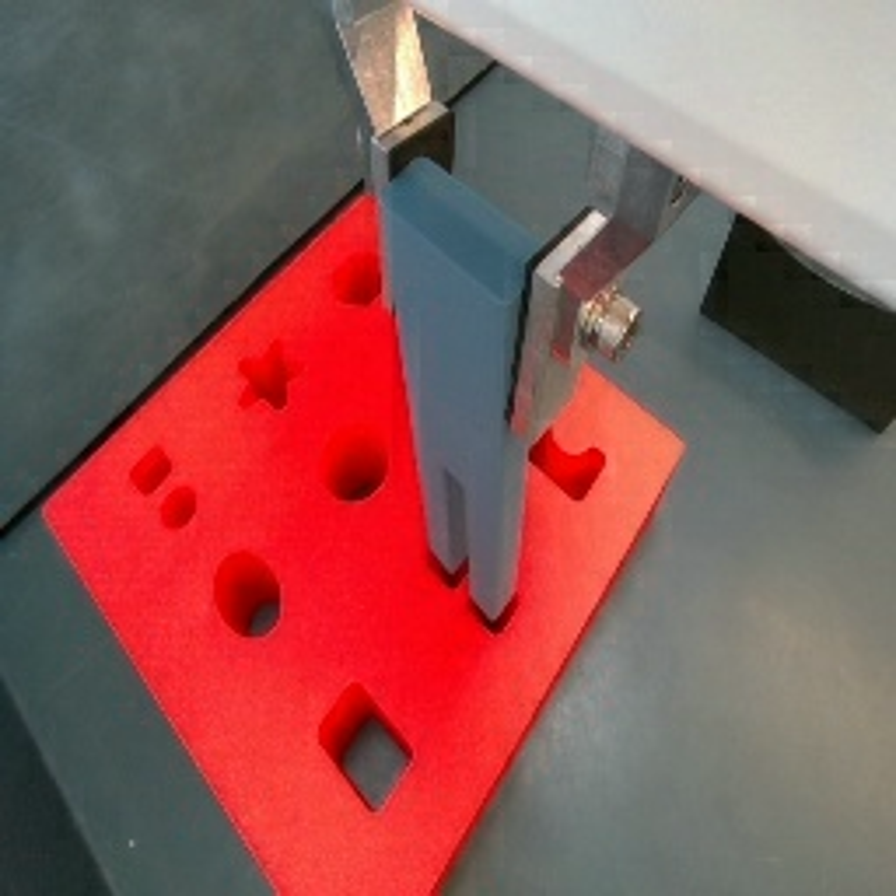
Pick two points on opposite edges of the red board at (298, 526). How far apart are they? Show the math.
Actual span ~ 23.2 cm
Opposite edges: (144, 408), (538, 710)
Span in pixels = sqrt((538 - 144)**2 + (710 - 408)**2) = 496 px
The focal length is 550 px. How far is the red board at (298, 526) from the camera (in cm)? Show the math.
Distance from the camera = focal length * actual span / span in pixels = 550 * 23.2 / 496 = 25.7 cm
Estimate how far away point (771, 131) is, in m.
0.062
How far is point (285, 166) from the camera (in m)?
0.395
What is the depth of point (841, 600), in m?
0.286
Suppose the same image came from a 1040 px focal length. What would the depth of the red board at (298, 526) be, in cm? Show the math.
Distance from the camera = focal length * actual span / span in pixels = 1040 * 23.2 / 496 = 48.6 cm
